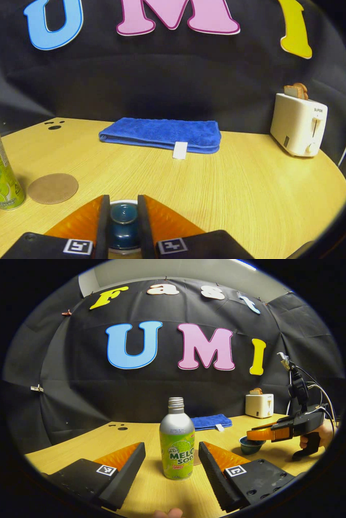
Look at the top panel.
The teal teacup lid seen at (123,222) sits 98 mm from the camera.
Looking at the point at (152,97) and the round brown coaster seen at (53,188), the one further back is the point at (152,97).
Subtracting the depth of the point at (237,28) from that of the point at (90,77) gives 137 mm.
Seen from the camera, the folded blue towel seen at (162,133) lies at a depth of 481 mm.
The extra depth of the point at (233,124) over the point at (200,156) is 159 mm.
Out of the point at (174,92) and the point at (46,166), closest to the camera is the point at (46,166).
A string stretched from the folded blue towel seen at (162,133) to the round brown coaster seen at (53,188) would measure 337 mm.
